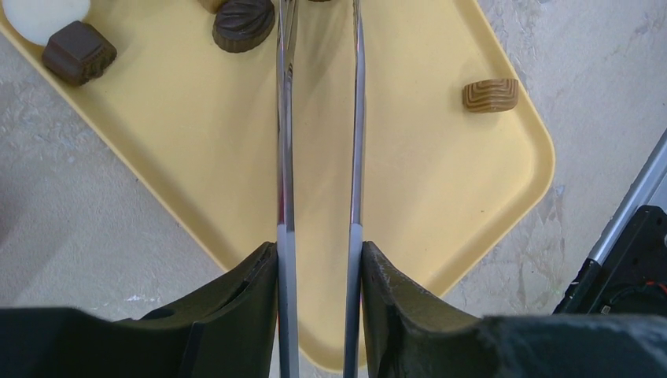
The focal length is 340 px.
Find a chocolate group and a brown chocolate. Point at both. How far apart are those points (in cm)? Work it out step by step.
Chocolate group: pixel (244, 23), depth ~ 17.0 cm
Brown chocolate: pixel (79, 53), depth ~ 14.5 cm
Gap across the image ~ 6.9 cm
Depth gap = 17.0 - 14.5 = 2.5 cm
Total distance = sqrt(gap across the image**2 + depth gap**2) = sqrt(6.9**2 + 2.5**2) = 7.3 cm
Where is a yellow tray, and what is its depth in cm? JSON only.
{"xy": [177, 106], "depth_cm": 17.8}
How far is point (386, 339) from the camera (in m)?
0.073
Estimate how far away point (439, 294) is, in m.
0.227
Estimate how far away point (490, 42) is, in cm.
22.2
